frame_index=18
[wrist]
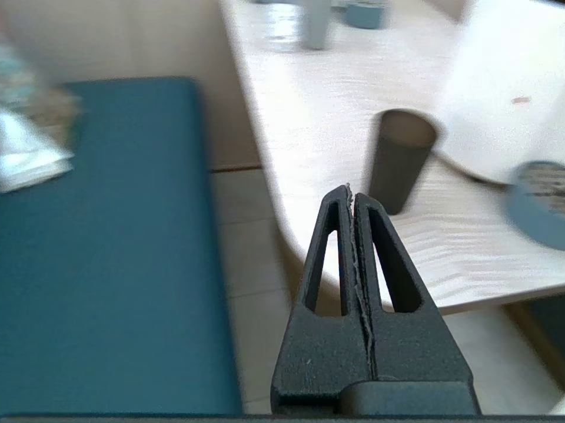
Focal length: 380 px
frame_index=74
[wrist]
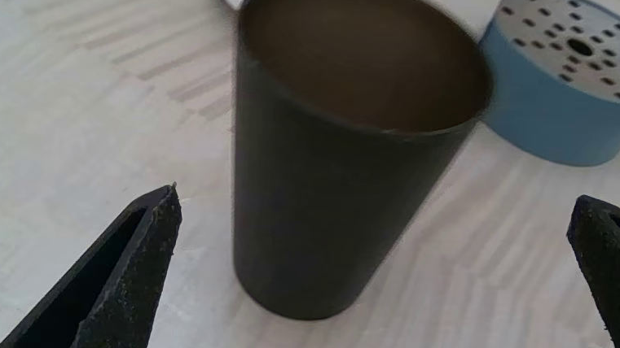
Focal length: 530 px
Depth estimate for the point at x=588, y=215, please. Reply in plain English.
The depth is 120mm.
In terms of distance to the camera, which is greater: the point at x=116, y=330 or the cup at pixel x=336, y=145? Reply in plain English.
My answer is the cup at pixel x=336, y=145.
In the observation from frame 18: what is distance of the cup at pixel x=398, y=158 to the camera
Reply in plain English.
Depth: 415mm.
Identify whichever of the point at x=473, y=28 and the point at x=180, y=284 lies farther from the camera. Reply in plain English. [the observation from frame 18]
Probably the point at x=180, y=284.
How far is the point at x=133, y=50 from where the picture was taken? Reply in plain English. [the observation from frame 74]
That's 338mm.
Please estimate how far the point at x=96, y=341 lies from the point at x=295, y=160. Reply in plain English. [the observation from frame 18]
It's about 474mm.
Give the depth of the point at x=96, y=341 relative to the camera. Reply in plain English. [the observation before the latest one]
Its depth is about 688mm.
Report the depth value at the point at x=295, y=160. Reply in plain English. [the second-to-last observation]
It's 569mm away.
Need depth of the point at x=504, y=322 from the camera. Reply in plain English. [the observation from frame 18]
It's about 1227mm away.
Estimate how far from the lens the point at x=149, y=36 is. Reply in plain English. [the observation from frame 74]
Around 352mm.
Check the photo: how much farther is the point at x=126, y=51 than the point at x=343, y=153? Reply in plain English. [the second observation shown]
About 183mm.
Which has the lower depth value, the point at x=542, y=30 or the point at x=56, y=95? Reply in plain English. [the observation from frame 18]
The point at x=542, y=30, by the look of it.
